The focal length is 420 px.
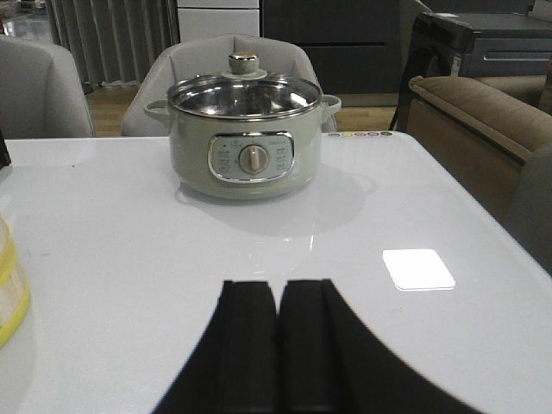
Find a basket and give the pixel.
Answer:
(10, 289)

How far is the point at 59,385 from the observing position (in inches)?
14.69

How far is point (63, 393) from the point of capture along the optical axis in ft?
1.205

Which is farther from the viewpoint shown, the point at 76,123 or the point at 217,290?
the point at 76,123

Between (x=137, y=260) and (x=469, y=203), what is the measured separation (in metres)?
0.495

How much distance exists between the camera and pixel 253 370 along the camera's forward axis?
8.4 centimetres

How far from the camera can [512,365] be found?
0.398 m

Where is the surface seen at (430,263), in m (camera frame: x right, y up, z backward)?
(0.195, -0.082, -0.528)

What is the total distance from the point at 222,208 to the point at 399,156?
1.238 ft

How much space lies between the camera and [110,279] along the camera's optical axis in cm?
49.5

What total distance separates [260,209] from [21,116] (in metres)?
0.669

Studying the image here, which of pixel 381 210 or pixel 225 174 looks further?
pixel 381 210

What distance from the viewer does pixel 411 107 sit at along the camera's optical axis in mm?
1747

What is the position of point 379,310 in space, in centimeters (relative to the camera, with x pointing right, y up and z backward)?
(11.3, -12.1, -45.5)

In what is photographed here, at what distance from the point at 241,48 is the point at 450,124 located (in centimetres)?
82.9

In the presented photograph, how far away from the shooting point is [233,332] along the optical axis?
3.70 inches

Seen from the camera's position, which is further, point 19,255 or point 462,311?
point 19,255

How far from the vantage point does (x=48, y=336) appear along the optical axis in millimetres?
421
